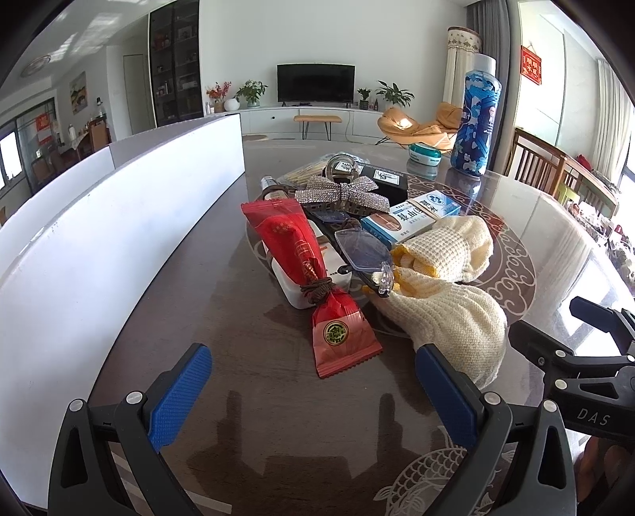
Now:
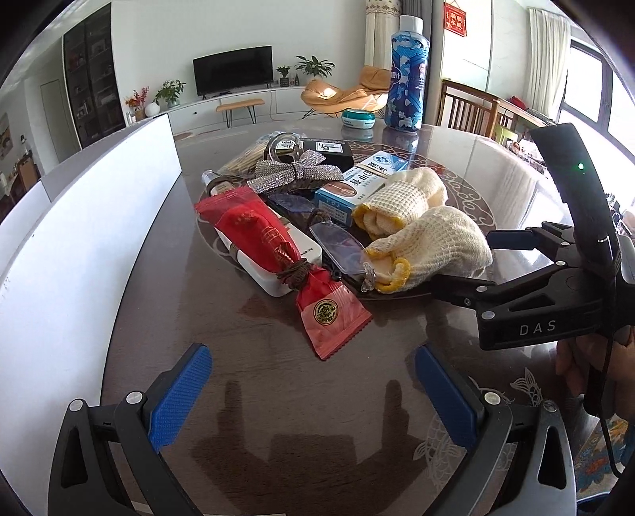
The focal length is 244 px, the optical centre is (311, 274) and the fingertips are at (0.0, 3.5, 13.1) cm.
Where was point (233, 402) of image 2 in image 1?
[234, 408]
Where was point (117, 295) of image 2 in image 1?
[153, 267]
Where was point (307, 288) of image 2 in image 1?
[324, 306]
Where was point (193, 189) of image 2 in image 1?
[251, 191]
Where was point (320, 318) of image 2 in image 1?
[329, 337]
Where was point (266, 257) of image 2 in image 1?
[295, 268]
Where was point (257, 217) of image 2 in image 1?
[294, 229]
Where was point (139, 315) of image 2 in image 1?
[168, 293]
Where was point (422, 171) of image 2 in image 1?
[473, 220]
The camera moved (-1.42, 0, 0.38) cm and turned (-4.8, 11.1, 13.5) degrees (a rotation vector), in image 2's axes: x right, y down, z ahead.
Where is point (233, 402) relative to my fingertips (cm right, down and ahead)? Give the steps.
Match in image 1: (234, 408)
Lens distortion: too large to triangulate
Estimated depth ≈ 11.6 cm
Right of the camera ≈ -4.2 cm
Down from the camera ≈ 6.9 cm
From the fingertips = (right, down, depth) − fingertips = (-4.2, 6.9, 11.6) − (0.0, 3.5, 13.1) = (-4.2, 3.4, -1.5) cm
Between the fingers? no
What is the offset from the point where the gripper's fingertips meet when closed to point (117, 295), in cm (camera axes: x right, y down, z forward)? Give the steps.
Match in image 1: (153, 267)
Lens distortion: too large to triangulate
Estimated depth ≈ 15.3 cm
Right of the camera ≈ -15.9 cm
Down from the camera ≈ 1.6 cm
From the fingertips = (right, down, depth) − fingertips = (-15.9, 1.6, 15.3) − (0.0, 3.5, 13.1) = (-15.9, -1.9, 2.2) cm
Between the fingers? no
